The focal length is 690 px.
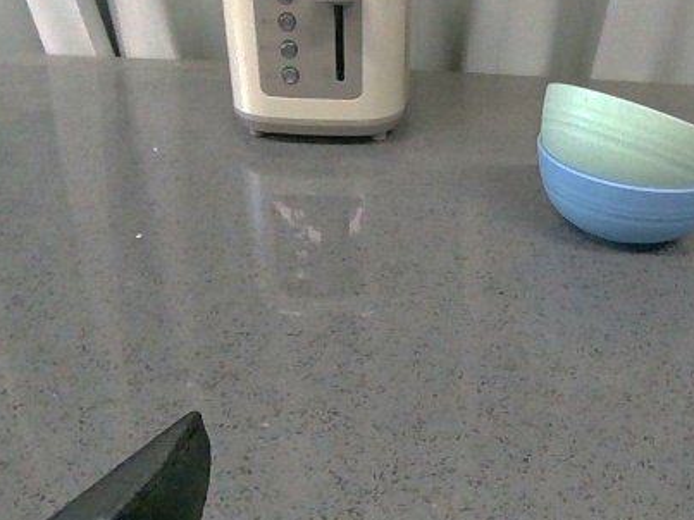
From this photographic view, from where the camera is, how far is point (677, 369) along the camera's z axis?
0.34 metres

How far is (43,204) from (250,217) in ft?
0.50

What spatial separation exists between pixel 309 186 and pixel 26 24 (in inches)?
21.08

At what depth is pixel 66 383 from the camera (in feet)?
1.14

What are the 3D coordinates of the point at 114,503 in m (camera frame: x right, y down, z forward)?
(-0.026, 0.028, 0.079)

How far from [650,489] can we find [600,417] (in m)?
0.04

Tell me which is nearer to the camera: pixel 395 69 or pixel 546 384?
pixel 546 384

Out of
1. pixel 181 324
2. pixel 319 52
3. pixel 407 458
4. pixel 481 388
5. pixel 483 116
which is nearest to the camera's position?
pixel 407 458

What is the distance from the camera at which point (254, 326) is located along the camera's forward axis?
0.38 metres

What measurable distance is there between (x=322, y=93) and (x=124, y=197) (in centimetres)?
17.6

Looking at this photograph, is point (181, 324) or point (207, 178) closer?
point (181, 324)

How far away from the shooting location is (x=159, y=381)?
346 mm

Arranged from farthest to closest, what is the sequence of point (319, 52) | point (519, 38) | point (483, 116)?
1. point (519, 38)
2. point (483, 116)
3. point (319, 52)

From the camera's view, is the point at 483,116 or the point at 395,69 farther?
the point at 483,116

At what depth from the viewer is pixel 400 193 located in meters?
0.54

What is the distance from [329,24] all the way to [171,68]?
14.68 inches

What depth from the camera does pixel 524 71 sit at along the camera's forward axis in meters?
0.82

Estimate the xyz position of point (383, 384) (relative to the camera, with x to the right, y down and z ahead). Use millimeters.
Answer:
(18, 61, 336)

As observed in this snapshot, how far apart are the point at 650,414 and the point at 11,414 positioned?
0.30 m

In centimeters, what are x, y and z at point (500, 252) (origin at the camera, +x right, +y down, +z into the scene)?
(10.2, -0.5, 45.1)

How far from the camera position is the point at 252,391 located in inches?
13.25

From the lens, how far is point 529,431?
304mm

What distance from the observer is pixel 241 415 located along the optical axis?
321 millimetres
